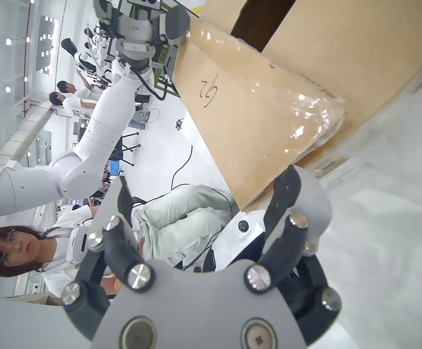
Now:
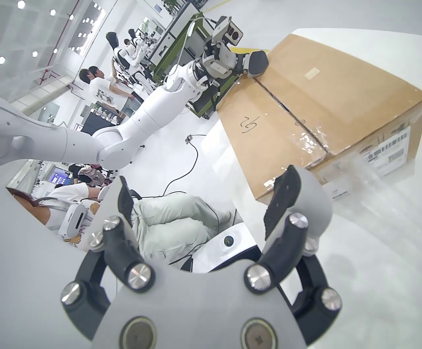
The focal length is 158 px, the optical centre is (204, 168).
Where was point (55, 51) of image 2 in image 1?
[25, 79]
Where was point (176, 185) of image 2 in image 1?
[181, 175]
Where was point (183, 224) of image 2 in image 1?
[192, 219]
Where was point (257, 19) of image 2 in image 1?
out of view
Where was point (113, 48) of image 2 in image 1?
[73, 55]
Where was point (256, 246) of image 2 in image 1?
hidden
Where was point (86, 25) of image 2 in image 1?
[45, 42]
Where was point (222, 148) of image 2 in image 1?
hidden
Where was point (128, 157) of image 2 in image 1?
[93, 174]
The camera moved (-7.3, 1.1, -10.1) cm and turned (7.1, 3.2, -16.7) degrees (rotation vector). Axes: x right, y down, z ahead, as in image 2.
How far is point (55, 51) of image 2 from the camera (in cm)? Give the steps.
Match in image 1: (25, 79)
Lens distortion: too large to triangulate
Depth ≈ 475.9 cm
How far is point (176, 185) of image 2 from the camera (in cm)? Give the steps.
Match in image 1: (181, 175)
Lens distortion: small
Without the rotation = (181, 175) rotated by (-7.1, -3.2, 16.7) degrees = (168, 186)
Disparity in x = 168 − 176 = -8 px, too small to triangulate
Depth ≈ 188.3 cm
